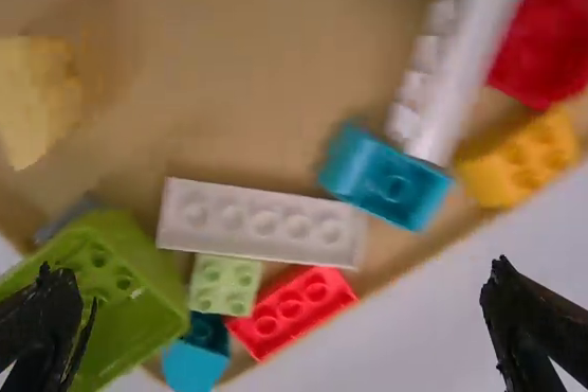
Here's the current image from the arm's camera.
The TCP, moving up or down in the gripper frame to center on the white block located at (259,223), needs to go 2 inches down.
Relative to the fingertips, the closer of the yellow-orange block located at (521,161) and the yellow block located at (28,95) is the yellow block.
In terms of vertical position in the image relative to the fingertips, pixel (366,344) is further down.
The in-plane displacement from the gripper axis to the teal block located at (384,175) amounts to 2 inches right and 1 inch down.
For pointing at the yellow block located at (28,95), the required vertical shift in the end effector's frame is up.
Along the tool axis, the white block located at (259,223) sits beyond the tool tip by 4 inches.
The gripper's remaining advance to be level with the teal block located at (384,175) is 4 inches.
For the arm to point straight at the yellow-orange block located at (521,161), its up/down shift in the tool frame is 1 inch down.
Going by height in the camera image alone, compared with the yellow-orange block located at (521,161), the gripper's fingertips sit lower.
